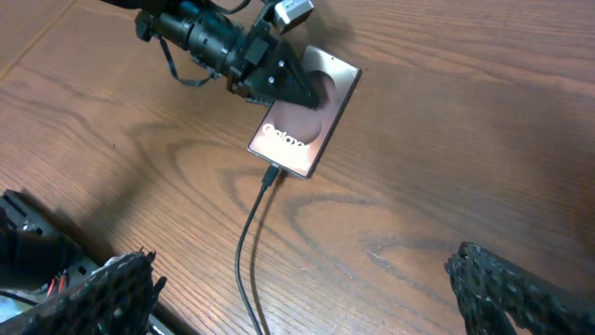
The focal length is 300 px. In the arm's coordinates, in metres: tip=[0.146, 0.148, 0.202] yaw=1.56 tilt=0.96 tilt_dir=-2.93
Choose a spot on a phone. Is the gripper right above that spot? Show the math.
Phone: pixel (294, 131)
Spot straight below the gripper: (363, 311)
Error right in the image ≈ -0.060 m
Error up in the image ≈ 0.190 m
Image right, in the arm's axes = (cos(yaw), sin(yaw)) = (cos(1.56), sin(1.56)) = (0.011, 1.000)
Image up, in the arm's axes = (-sin(yaw), cos(yaw)) = (-1.000, 0.011)
Move = error right * image right + error up * image up = -0.060 * (0.011, 1.000) + 0.190 * (-1.000, 0.011) = (-0.191, -0.058) m
Target = tip + move = (0.146, 0.148) + (-0.191, -0.058) = (-0.045, 0.090) m
Distance to move = sqrt((-0.191)^2 + (-0.058)^2) = 0.200 m
Lined up (within 0.02 m)? 0.200 >= 0.02, so no
